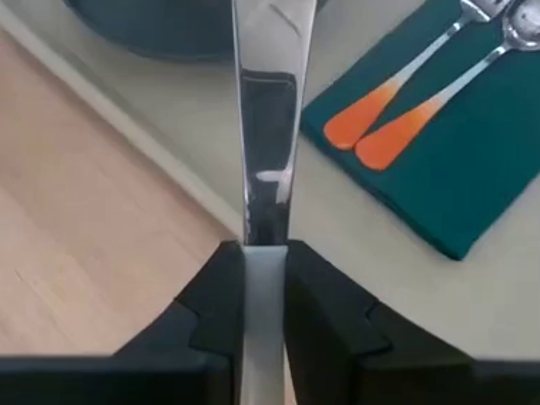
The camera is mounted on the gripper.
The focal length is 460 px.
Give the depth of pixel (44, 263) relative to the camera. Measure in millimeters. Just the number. 251
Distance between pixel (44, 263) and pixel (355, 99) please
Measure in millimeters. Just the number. 210
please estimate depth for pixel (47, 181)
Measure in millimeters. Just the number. 265
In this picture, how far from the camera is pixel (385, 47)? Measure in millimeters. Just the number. 306
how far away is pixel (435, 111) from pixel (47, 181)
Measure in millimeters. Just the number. 242
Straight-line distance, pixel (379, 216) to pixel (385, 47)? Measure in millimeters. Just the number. 113
